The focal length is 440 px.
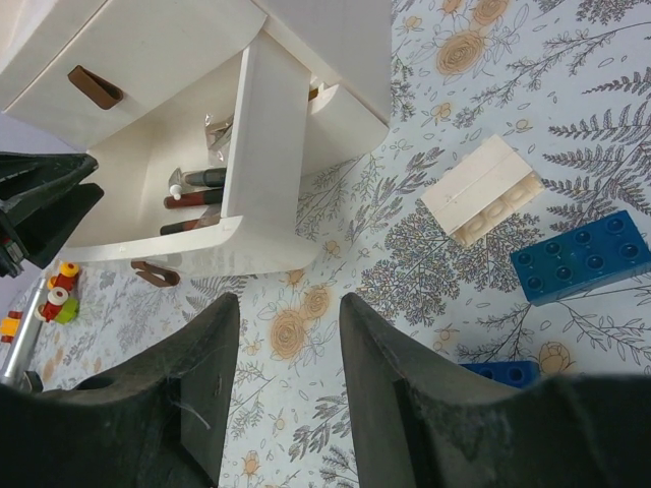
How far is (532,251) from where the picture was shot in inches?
10.74

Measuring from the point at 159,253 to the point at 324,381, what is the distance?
0.17 meters

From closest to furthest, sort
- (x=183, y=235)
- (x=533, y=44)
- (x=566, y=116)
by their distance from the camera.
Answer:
(x=183, y=235)
(x=566, y=116)
(x=533, y=44)

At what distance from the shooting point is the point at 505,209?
11.90 inches

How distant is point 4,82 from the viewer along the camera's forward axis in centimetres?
32.4

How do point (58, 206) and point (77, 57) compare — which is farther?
point (58, 206)

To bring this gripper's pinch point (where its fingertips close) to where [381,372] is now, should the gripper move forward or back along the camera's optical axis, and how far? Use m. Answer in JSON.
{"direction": "back", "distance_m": 0.065}

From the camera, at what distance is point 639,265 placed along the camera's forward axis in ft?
0.78

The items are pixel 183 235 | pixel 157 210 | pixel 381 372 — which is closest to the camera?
pixel 381 372

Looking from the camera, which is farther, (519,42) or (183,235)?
(519,42)

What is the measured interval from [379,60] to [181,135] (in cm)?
20.4

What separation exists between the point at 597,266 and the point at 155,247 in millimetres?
271

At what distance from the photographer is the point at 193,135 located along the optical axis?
1.391 feet

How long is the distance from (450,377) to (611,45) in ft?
1.03

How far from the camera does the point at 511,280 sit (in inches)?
11.60

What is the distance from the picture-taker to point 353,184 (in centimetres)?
40.0

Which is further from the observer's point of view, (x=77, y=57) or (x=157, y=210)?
(x=157, y=210)

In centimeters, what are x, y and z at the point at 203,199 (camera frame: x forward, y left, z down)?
(36.6, 10.4, -3.7)

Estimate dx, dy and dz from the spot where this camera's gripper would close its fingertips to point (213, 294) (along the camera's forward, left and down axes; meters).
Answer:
(0.331, 0.113, 0.036)

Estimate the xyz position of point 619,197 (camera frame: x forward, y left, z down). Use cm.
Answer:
(27.1, -17.2, -2.7)

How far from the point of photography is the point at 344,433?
13.20 inches

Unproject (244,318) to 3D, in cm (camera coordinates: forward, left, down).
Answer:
(43.7, 8.2, 7.5)

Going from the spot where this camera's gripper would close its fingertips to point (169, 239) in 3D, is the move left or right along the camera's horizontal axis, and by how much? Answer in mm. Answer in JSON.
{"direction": "left", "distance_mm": 94}

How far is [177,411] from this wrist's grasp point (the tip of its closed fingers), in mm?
80

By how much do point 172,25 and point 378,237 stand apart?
21.5 cm

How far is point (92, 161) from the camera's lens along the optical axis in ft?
1.07

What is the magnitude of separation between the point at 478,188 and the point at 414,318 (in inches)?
4.05
